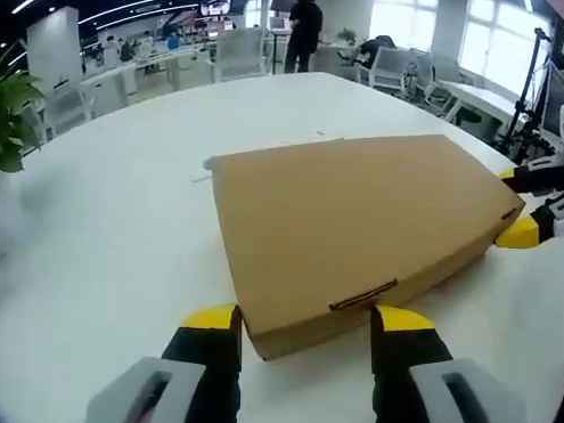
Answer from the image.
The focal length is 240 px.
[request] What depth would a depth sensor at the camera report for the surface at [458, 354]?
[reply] Roughly 14.8 cm.
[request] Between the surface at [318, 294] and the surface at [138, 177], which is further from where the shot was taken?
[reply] The surface at [138, 177].
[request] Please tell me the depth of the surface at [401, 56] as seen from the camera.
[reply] Roughly 209.4 cm.
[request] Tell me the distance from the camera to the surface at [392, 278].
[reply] Roughly 11.6 cm.
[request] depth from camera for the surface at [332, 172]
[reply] Roughly 17.8 cm.
